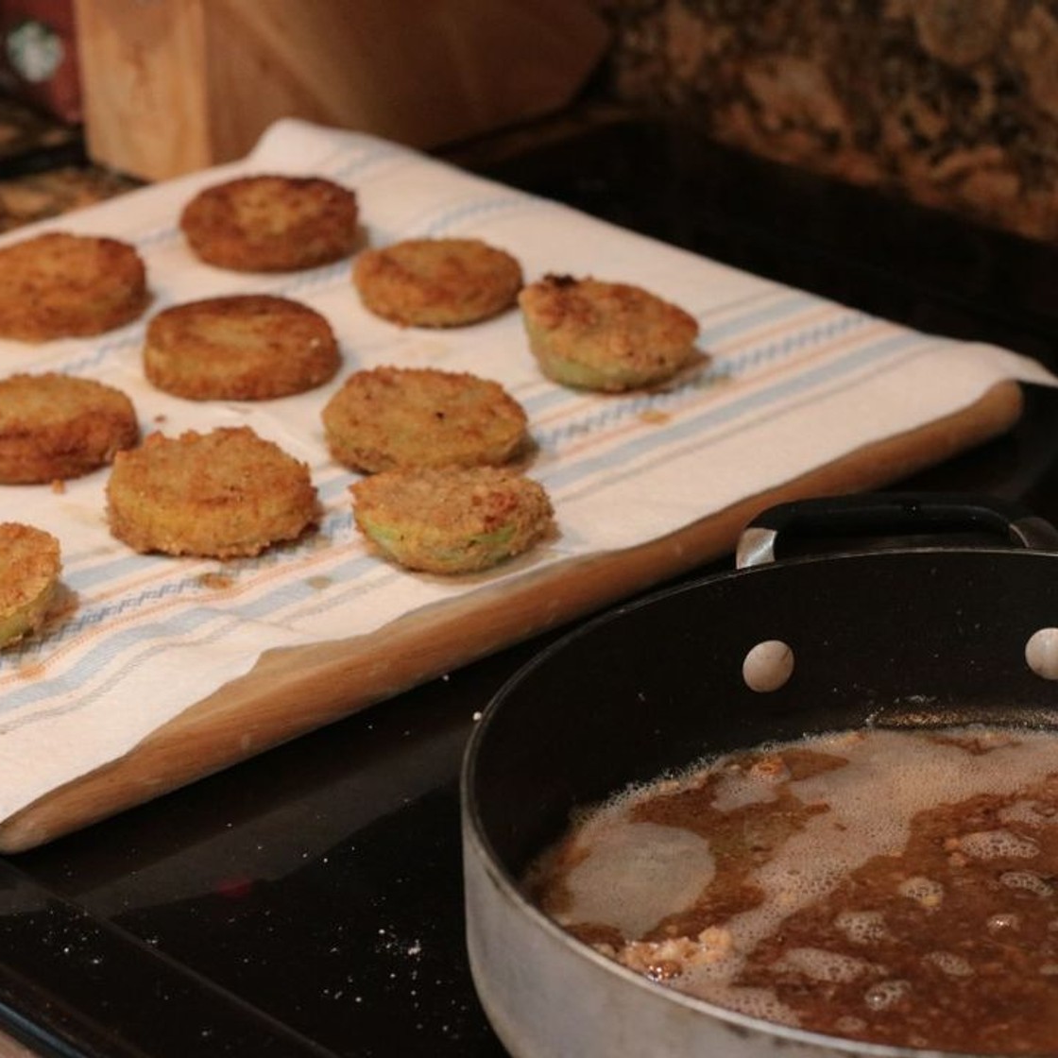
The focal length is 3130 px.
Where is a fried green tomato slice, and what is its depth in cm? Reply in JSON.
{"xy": [208, 495], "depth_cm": 106.4}
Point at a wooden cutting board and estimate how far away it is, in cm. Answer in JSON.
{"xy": [453, 638], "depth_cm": 102.3}
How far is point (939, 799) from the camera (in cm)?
92.3
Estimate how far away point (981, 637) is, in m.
0.95
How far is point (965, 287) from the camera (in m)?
1.30
